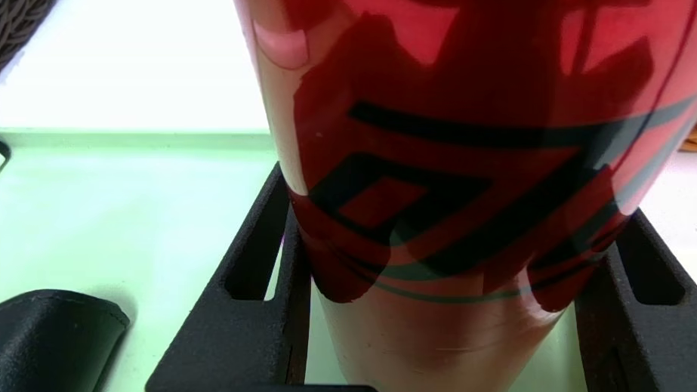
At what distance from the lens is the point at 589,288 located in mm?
94

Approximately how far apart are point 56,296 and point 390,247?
12.7cm

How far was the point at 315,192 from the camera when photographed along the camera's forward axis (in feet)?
0.246

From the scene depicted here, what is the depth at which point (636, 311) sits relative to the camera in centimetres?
7.7

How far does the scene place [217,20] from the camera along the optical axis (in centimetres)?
29.3

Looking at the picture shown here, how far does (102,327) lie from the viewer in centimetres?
16.5

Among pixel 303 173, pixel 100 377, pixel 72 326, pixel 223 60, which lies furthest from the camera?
pixel 223 60

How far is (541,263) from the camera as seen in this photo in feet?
0.240

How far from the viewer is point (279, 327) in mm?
82

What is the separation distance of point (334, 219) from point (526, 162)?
0.031 metres

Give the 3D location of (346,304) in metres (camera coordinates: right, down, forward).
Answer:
(0.000, 0.021, 0.096)

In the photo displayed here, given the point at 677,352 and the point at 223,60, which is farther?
the point at 223,60

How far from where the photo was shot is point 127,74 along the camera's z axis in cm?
28.0

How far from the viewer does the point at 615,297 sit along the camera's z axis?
0.269 ft

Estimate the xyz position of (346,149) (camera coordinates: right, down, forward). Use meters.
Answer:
(0.000, -0.006, 0.063)

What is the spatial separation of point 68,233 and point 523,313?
0.200 meters

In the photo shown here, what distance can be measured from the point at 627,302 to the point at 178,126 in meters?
0.218

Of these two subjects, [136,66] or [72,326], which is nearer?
[72,326]

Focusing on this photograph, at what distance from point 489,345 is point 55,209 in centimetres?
20.7

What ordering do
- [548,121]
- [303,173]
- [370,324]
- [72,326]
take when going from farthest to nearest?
[72,326]
[370,324]
[303,173]
[548,121]

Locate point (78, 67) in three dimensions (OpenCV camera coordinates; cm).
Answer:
(-15.6, -7.5, 29.3)

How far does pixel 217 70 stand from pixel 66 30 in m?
0.125

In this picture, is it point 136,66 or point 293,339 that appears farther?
point 136,66
